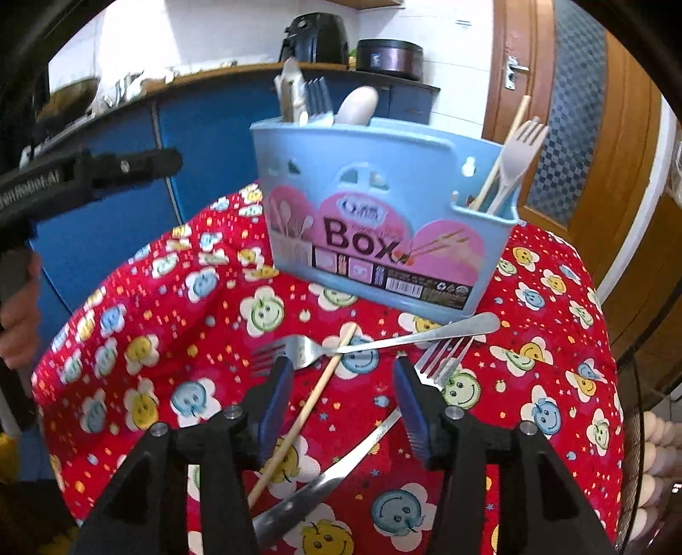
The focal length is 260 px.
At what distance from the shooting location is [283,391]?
9.4 centimetres

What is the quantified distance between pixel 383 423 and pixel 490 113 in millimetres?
1330

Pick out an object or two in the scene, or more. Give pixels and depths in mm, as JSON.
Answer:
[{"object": "wooden chopstick", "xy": [306, 406], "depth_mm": 145}, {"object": "blue utensil box", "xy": [379, 222], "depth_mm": 154}, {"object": "white spoon", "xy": [358, 107], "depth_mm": 161}, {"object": "metal fork", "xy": [375, 342], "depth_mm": 176}, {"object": "knife", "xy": [324, 482], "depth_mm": 116}, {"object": "red flowered tablecloth", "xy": [141, 307], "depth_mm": 201}]

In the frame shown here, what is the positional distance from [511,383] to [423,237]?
11.7 centimetres

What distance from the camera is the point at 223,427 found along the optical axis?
0.218 feet

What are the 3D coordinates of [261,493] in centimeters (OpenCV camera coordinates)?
(-4.4, 10.8, 10.9)

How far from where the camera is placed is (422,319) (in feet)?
0.615

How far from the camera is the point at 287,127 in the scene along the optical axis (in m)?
0.139

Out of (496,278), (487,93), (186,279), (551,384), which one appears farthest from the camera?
(487,93)

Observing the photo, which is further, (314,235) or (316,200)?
(314,235)

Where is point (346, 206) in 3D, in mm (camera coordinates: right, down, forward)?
(3, -55, 153)

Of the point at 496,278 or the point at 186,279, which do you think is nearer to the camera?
the point at 186,279

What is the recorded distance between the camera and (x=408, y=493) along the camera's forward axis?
0.358 feet

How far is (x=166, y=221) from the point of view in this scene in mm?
507

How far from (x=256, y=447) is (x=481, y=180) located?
0.677 feet

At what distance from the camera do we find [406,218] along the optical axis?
147 millimetres

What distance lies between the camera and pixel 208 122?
444mm

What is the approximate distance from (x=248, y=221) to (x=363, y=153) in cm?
22.9
